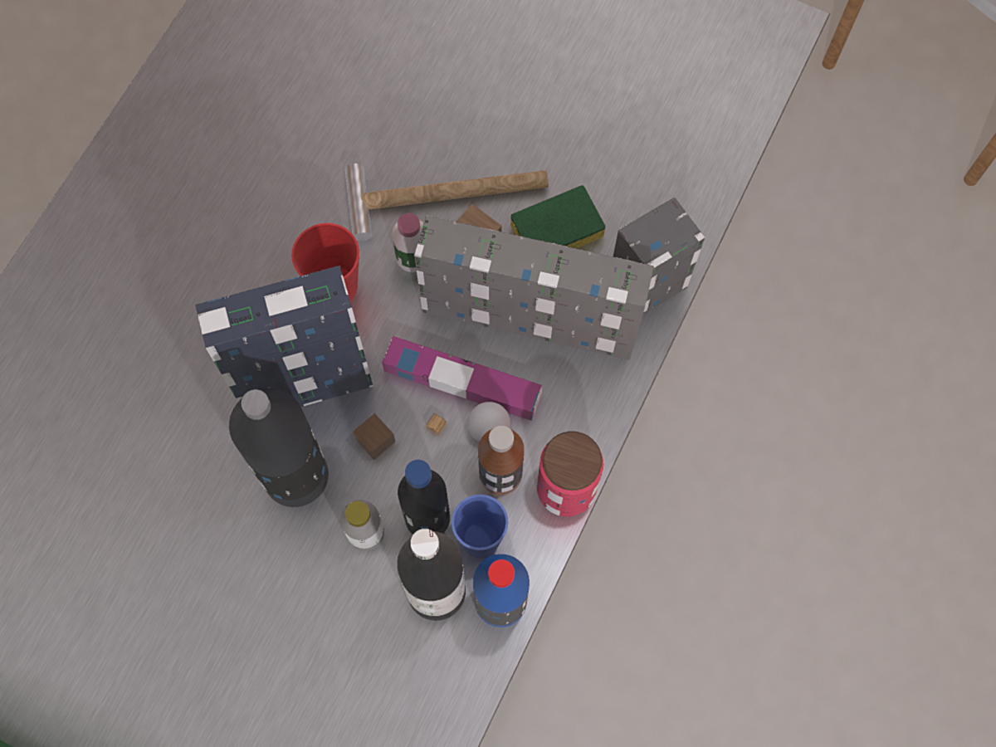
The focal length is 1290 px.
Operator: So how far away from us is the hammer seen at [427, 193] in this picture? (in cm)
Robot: 184
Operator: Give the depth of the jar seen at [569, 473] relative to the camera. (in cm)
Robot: 158
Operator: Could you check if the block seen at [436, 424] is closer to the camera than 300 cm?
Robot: yep
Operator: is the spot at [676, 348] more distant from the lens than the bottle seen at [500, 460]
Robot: yep
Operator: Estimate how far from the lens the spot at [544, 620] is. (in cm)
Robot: 233
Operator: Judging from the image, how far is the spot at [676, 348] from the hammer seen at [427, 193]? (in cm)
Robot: 83
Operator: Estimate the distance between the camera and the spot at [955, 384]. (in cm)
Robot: 248
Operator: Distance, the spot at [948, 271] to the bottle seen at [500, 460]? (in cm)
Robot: 135
